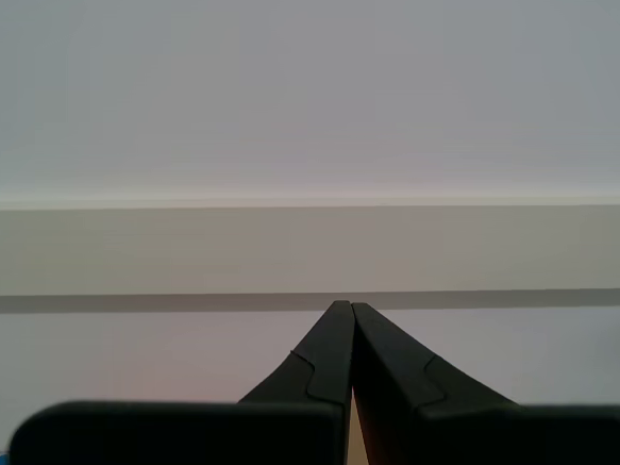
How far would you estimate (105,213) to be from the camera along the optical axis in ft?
0.94

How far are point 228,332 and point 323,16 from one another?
0.733 ft

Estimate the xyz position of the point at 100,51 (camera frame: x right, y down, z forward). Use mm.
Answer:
(-133, -115, 266)

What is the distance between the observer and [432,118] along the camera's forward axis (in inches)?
11.08

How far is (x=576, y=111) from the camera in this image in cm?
27.9

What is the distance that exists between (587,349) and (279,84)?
299 mm

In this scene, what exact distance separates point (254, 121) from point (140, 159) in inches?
3.15

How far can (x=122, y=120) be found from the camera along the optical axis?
27.4 cm

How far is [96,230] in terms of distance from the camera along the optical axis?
0.945 ft

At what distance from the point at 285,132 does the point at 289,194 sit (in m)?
0.04

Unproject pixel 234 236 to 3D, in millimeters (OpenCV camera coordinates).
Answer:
(-52, 3, 291)

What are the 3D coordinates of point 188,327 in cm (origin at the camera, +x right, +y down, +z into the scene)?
(-8.9, 6.9, 30.6)

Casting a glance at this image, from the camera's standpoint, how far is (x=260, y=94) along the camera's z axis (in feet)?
0.90

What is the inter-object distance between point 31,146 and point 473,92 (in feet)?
0.96

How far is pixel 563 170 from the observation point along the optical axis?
0.29 meters

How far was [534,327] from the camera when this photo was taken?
1.033 ft

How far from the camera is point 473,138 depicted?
28.5cm

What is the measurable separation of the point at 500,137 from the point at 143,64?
0.24 metres
